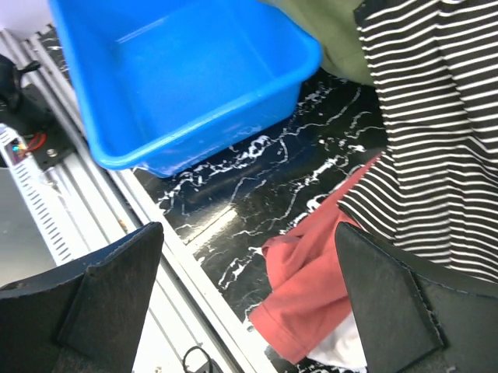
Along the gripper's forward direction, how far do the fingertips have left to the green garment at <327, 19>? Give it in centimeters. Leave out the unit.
28.2
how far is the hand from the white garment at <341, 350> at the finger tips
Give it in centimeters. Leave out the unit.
28.9
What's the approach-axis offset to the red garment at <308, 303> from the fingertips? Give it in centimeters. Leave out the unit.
3.8
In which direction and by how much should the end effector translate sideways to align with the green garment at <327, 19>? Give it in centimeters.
8.8 to the right
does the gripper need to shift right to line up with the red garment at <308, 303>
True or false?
true
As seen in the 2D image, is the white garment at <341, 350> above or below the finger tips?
below
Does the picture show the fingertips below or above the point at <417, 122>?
below
